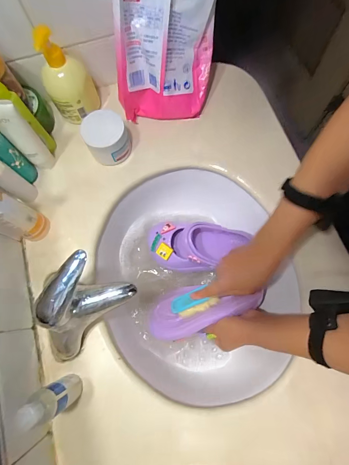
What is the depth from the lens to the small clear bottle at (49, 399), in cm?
34.6
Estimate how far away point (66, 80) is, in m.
0.433
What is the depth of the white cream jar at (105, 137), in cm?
49.0
